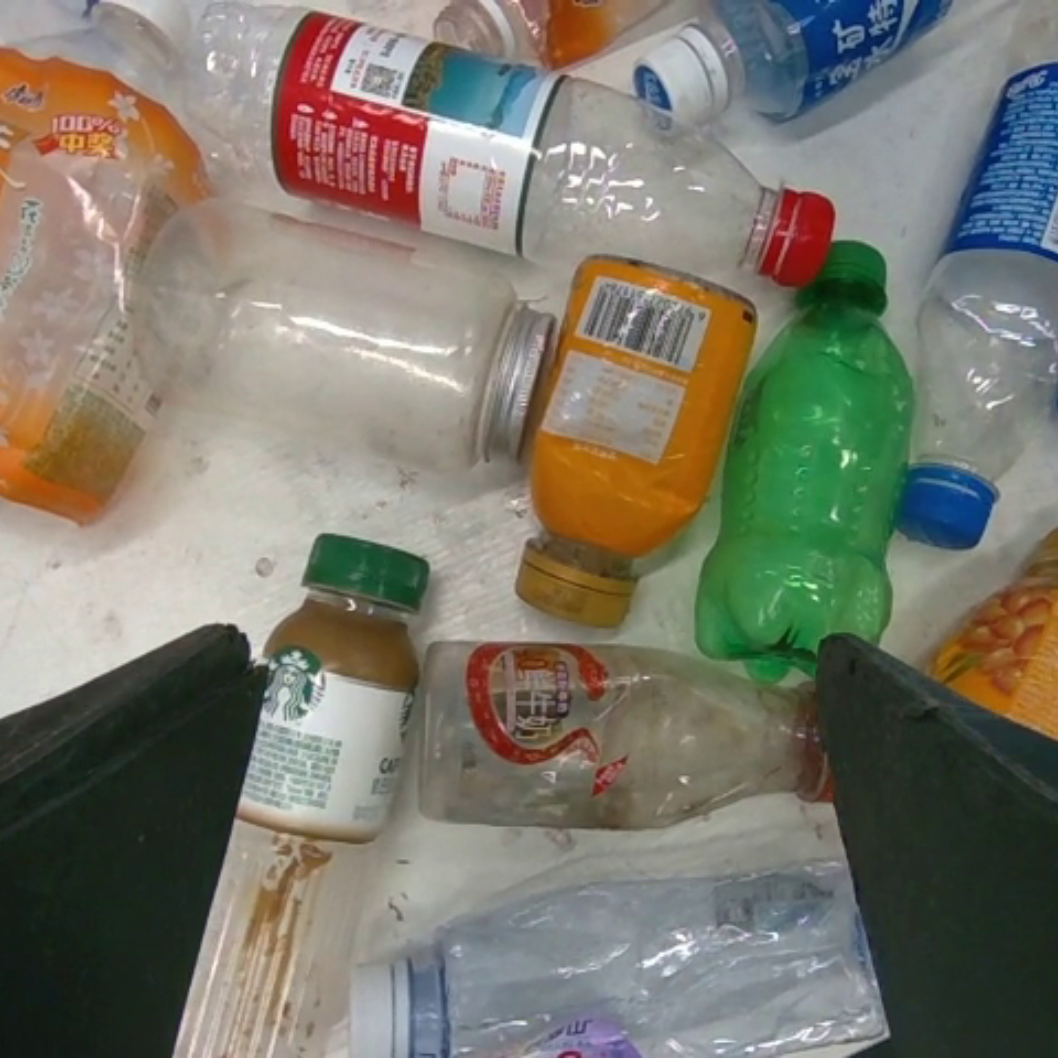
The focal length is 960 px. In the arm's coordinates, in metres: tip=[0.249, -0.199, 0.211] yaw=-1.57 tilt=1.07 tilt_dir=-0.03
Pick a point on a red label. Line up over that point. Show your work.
Red label: pixel (497, 702)
Where the gripper would land: (527, 681)
Offset right in the picture ≈ -0.009 m
Offset up in the picture ≈ -0.007 m
Picture right, in the arm's axes = (cos(yaw), sin(yaw)) = (cos(-1.57), sin(-1.57)) = (0.001, -1.000)
Picture up, in the arm's axes = (-sin(yaw), cos(yaw)) = (1.000, 0.001)
Move = offset right * picture right + offset up * picture up = -0.009 * (0.001, -1.000) + (-0.007) * (1.000, 0.001) = (-0.007, 0.009) m
Goal = tip + move = (0.249, -0.199) + (-0.007, 0.009) = (0.242, -0.190) m
Distance to move = sqrt((-0.007)^2 + 0.009^2) = 0.011 m
Lined up to begin with (within 0.02 m)? 0.011 < 0.02, so yes
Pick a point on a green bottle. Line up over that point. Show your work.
Green bottle: pixel (807, 472)
Where the gripper would land: (527, 681)
Offset right in the picture ≈ 0.088 m
Offset up in the picture ≈ 0.065 m
Picture right, in the arm's axes = (cos(yaw), sin(yaw)) = (cos(-1.57), sin(-1.57)) = (0.001, -1.000)
Picture up, in the arm's axes = (-sin(yaw), cos(yaw)) = (1.000, 0.001)
Move = offset right * picture right + offset up * picture up = 0.088 * (0.001, -1.000) + 0.065 * (1.000, 0.001) = (0.065, -0.088) m
Goal = tip + move = (0.249, -0.199) + (0.065, -0.088) = (0.314, -0.287) m
Distance to move = sqrt(0.065^2 + (-0.088)^2) = 0.109 m
Lined up to begin with (within 0.02 m)? 0.109 >= 0.02, so no
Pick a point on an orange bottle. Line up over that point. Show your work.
Orange bottle: pixel (631, 422)
Where the gripper would land: (527, 681)
Offset right in the picture ≈ 0.031 m
Offset up in the picture ≈ 0.079 m
Picture right, in the arm's axes = (cos(yaw), sin(yaw)) = (cos(-1.57), sin(-1.57)) = (0.001, -1.000)
Picture up, in the arm's axes = (-sin(yaw), cos(yaw)) = (1.000, 0.001)
Move = offset right * picture right + offset up * picture up = 0.031 * (0.001, -1.000) + 0.079 * (1.000, 0.001) = (0.079, -0.031) m
Goal = tip + move = (0.249, -0.199) + (0.079, -0.031) = (0.328, -0.230) m
Distance to move = sqrt(0.079^2 + (-0.031)^2) = 0.085 m
Lined up to begin with (within 0.02 m)? 0.085 >= 0.02, so no
